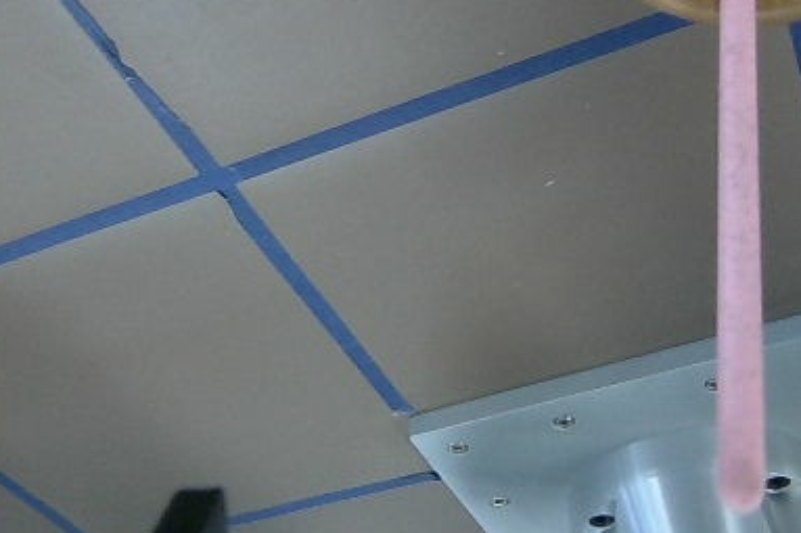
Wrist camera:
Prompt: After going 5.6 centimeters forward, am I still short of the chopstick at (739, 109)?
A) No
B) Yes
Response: A) No

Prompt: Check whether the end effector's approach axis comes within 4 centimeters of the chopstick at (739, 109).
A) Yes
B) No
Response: B) No

